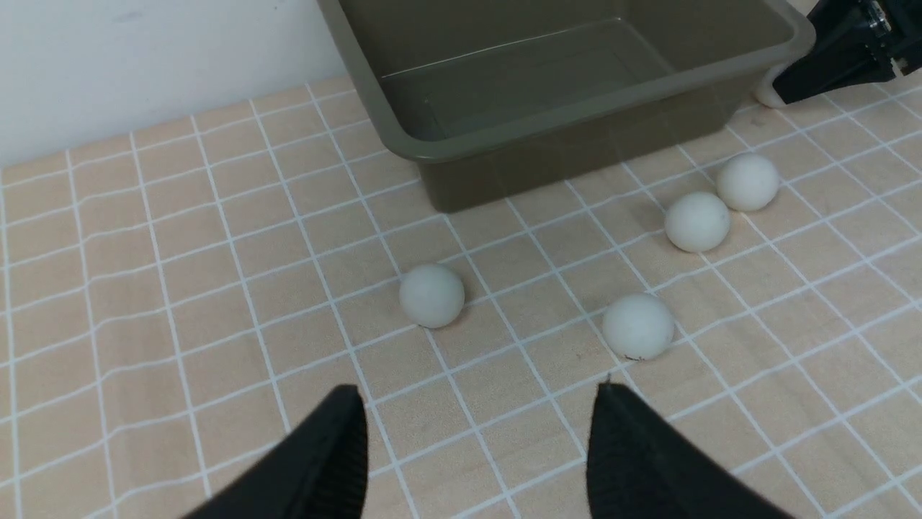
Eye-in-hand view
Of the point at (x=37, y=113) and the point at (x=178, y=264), the point at (x=178, y=264) is lower.
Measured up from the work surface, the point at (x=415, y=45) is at 1.0 in.
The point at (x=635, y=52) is 0.0 in above the work surface.
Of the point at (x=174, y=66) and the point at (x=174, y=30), the point at (x=174, y=66) is lower.
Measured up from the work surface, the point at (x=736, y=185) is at 1.1 in.
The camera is 13.6 in above the work surface.
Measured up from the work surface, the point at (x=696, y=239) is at 0.9 in.
